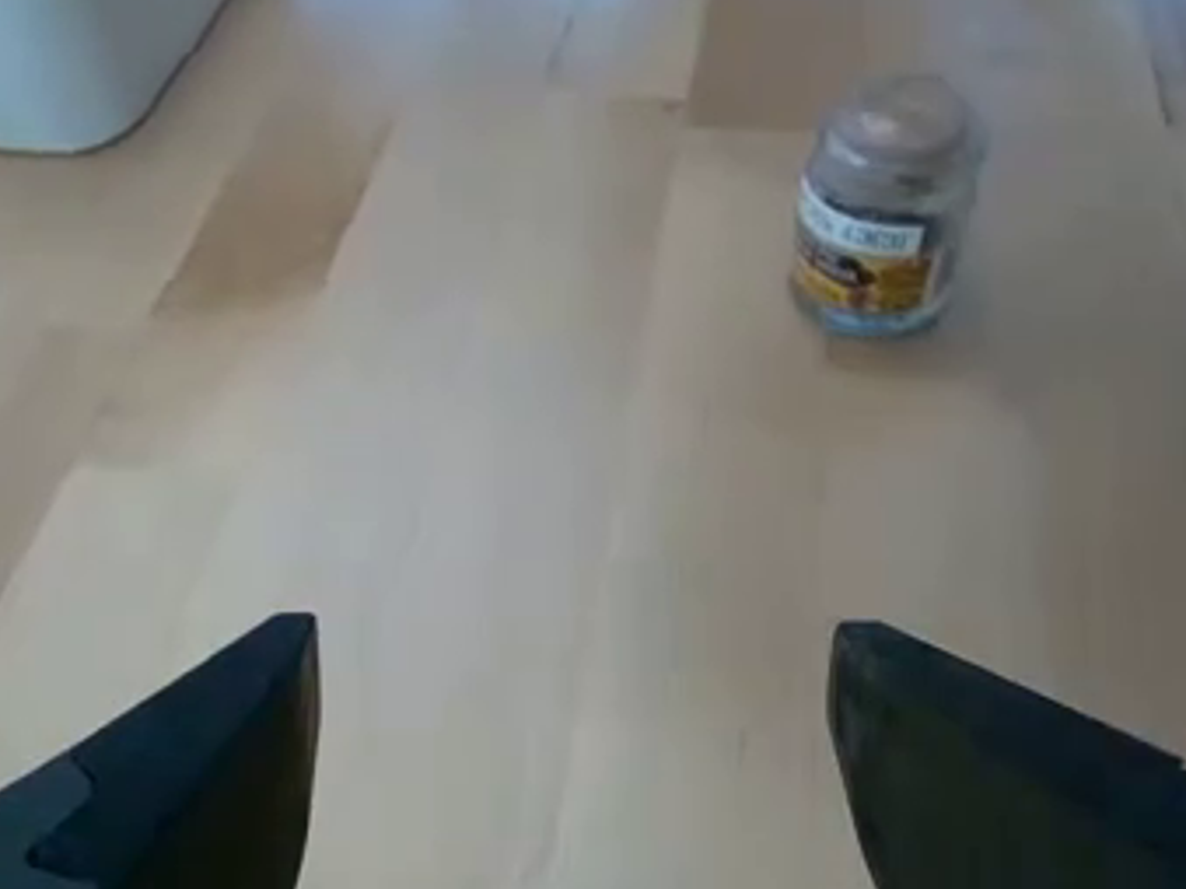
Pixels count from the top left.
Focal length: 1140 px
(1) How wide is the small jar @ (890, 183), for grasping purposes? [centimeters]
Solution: 3.7 cm
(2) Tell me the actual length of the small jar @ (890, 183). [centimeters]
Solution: 6.2 cm
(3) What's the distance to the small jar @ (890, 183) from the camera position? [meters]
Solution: 0.263 m
